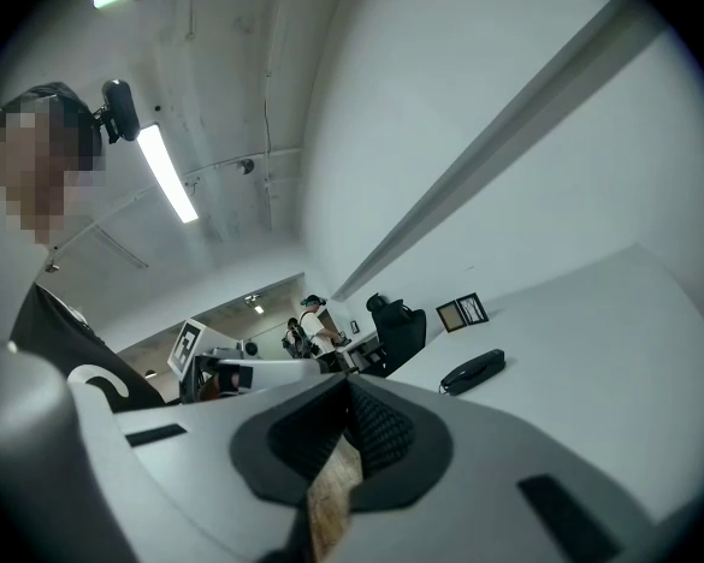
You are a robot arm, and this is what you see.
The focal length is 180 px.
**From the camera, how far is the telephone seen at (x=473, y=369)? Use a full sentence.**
The telephone seen at (x=473, y=369) sits 391 millimetres from the camera.

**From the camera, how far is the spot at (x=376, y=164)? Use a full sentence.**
The spot at (x=376, y=164) sits 1106 millimetres from the camera.

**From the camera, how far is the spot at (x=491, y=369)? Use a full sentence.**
The spot at (x=491, y=369) sits 390 millimetres from the camera.

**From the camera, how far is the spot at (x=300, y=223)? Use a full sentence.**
The spot at (x=300, y=223) sits 2897 millimetres from the camera.

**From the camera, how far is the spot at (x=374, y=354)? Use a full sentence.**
The spot at (x=374, y=354) sits 1593 millimetres from the camera.

